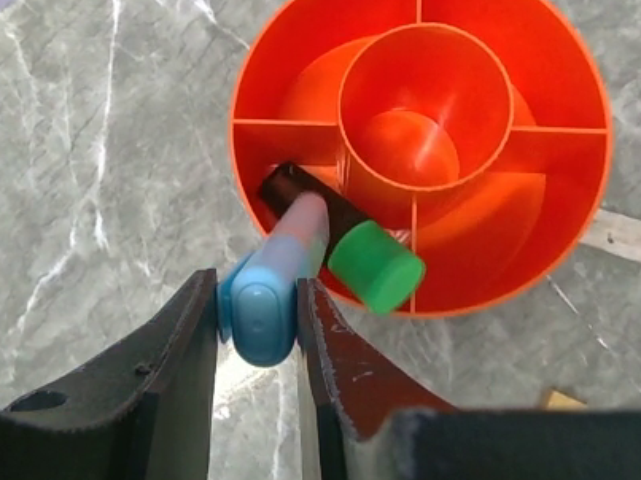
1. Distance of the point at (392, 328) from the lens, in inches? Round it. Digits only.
13
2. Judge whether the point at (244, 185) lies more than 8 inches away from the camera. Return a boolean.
True
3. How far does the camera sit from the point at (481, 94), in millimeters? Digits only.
242
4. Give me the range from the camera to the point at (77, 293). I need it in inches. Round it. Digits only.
13
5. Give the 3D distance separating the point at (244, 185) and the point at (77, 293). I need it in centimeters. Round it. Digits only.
15
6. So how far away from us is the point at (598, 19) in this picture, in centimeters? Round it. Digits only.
35
